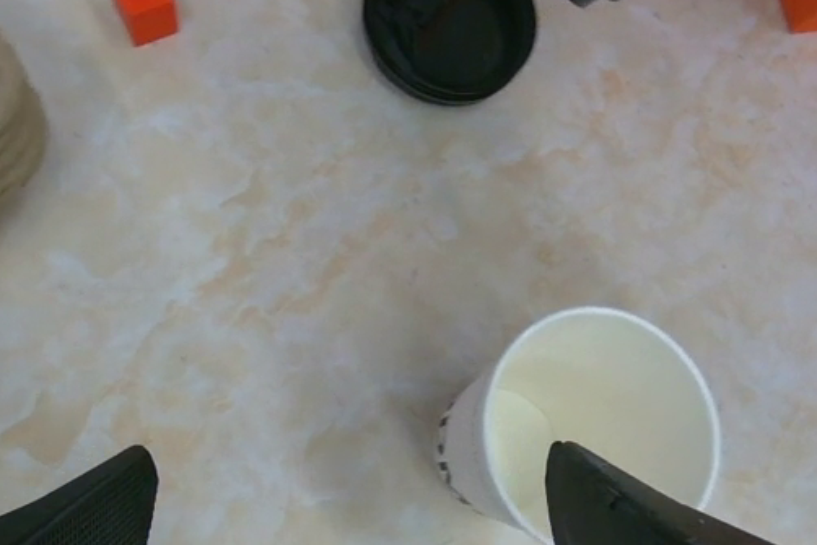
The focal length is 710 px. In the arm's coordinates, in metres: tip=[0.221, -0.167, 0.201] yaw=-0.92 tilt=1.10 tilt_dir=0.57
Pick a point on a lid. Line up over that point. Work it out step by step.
Lid: pixel (451, 26)
Going straight down, the gripper lands at: (290, 497)
Offset right in the picture ≈ 0.078 m
Offset up in the picture ≈ 0.242 m
Picture right, in the arm's axes = (cos(yaw), sin(yaw)) = (cos(-0.92), sin(-0.92)) = (0.606, -0.796)
Picture up, in the arm's axes = (-sin(yaw), cos(yaw)) = (0.796, 0.606)
Move = offset right · picture right + offset up · picture up = 0.078 · (0.606, -0.796) + 0.242 · (0.796, 0.606) = (0.240, 0.085) m
Goal = tip + move = (0.221, -0.167) + (0.240, 0.085) = (0.461, -0.082) m
Length of the move = √(0.240² + 0.085²) = 0.255 m
Lined up to begin with (within 0.02 m)? 0.255 ≥ 0.02, so no
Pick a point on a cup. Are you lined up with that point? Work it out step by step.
Cup: pixel (594, 384)
Going straight down, the gripper lands at: (290, 497)
Offset right in the picture ≈ 0.122 m
Offset up in the picture ≈ 0.044 m
Picture right, in the arm's axes = (cos(yaw), sin(yaw)) = (cos(-0.92), sin(-0.92)) = (0.606, -0.796)
Picture up, in the arm's axes = (-sin(yaw), cos(yaw)) = (0.796, 0.606)
Move = offset right · picture right + offset up · picture up = 0.122 · (0.606, -0.796) + 0.044 · (0.796, 0.606) = (0.109, -0.070) m
Goal = tip + move = (0.221, -0.167) + (0.109, -0.070) = (0.330, -0.237) m
Length of the move = √(0.109² + (-0.070)²) = 0.130 m
Lined up (within 0.02 m)? 0.130 ≥ 0.02, so no
